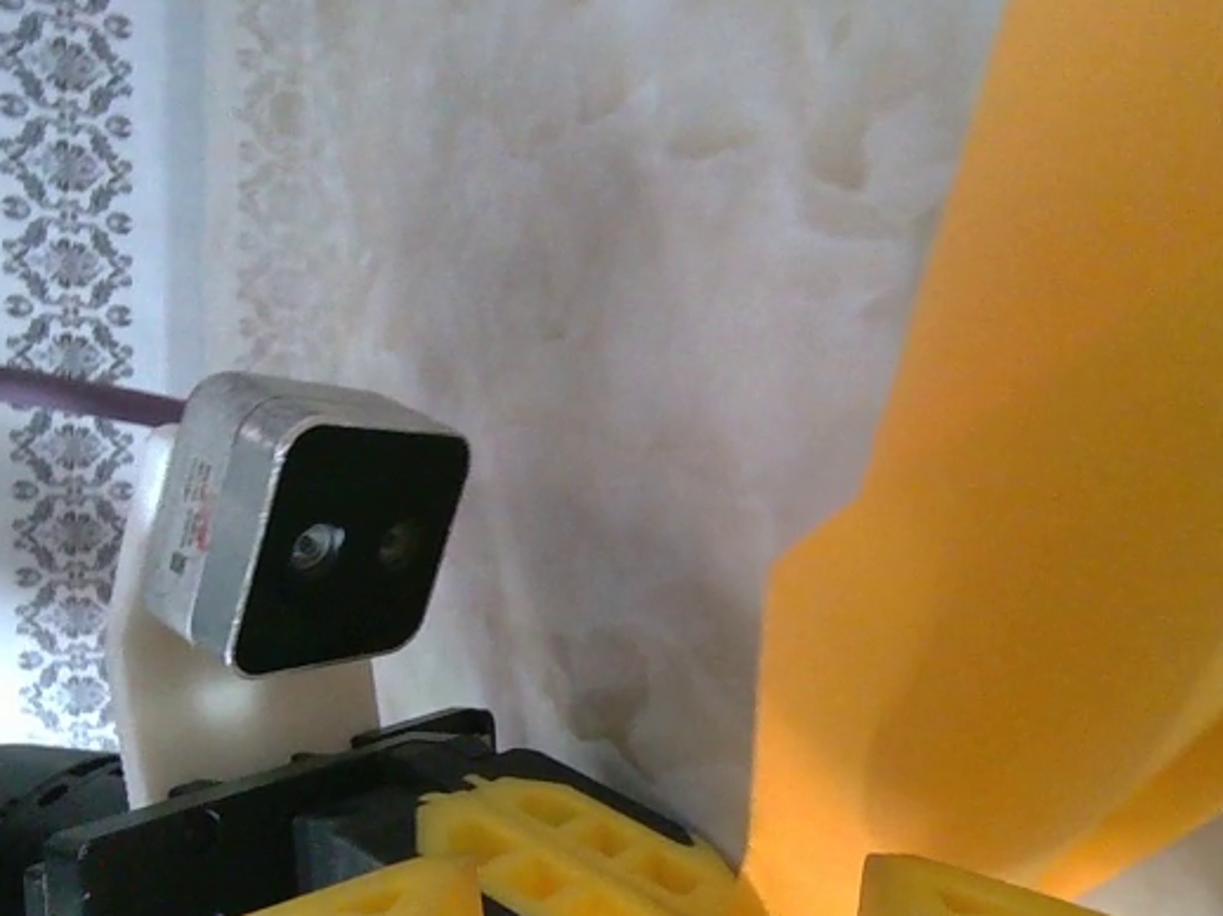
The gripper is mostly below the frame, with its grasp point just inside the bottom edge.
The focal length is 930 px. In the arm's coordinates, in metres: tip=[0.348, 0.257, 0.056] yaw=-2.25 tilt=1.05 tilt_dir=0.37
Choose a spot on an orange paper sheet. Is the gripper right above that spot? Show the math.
Orange paper sheet: at (1115, 586)
Spot straight below the gripper: (943, 831)
Offset right in the image ≈ 0.021 m
Offset up in the image ≈ 0.031 m
Image right, in the arm's axes = (cos(yaw), sin(yaw)) = (cos(-2.25), sin(-2.25)) = (-0.628, -0.778)
Image up, in the arm's axes = (-sin(yaw), cos(yaw)) = (0.778, -0.628)
Move = offset right * image right + offset up * image up = 0.021 * (-0.628, -0.778) + 0.031 * (0.778, -0.628) = (0.011, -0.036) m
Goal = tip + move = (0.348, 0.257) + (0.011, -0.036) = (0.359, 0.221) m
Distance to move = sqrt(0.011^2 + (-0.036)^2) = 0.038 m
Lined up (within 0.02 m)? 0.038 >= 0.02, so no
